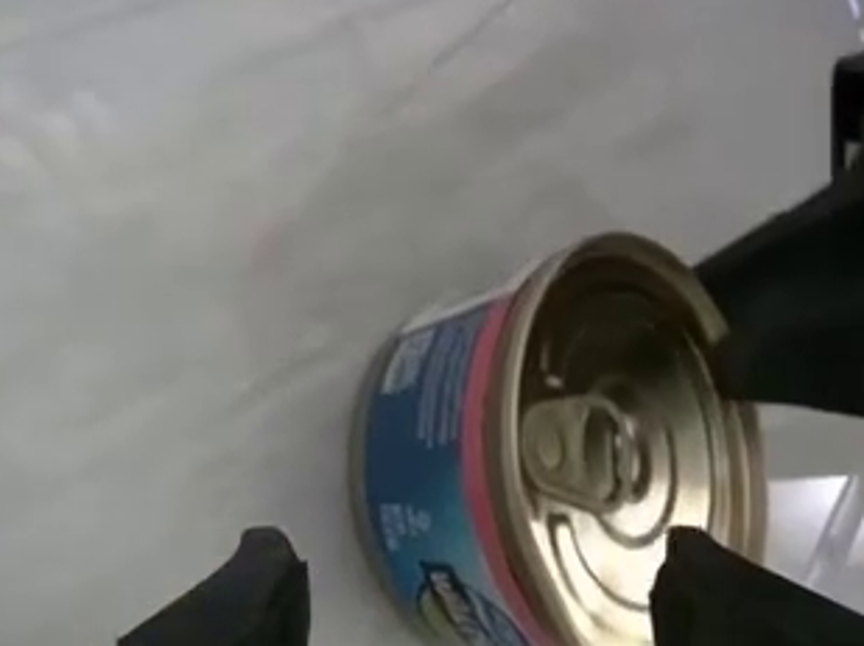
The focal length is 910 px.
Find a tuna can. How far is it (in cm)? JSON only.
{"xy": [557, 443], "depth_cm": 15.3}
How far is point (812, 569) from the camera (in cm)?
31.1
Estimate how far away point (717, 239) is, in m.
0.293
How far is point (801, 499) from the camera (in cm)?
31.0
